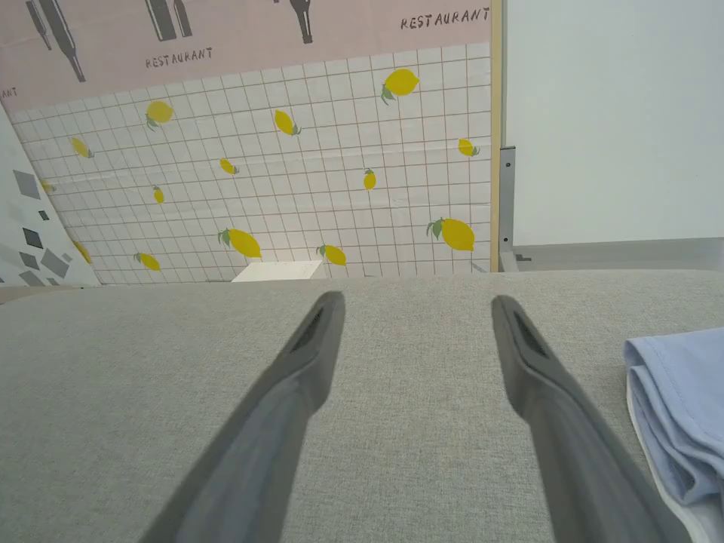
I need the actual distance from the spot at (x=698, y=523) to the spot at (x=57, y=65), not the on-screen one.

Around 53.2 inches.

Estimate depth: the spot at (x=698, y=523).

Roughly 6.5 inches.

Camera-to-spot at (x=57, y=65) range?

I'd estimate 37.3 inches.

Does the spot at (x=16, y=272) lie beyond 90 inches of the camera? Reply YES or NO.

NO.

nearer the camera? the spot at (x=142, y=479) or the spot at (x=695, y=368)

The spot at (x=695, y=368) is closer to the camera.

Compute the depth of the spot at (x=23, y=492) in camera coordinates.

Looks like 10.6 inches.

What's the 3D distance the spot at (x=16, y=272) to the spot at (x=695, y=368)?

Estimated: 71.5 inches.

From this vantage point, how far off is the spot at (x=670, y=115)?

Maybe 31.9 inches.

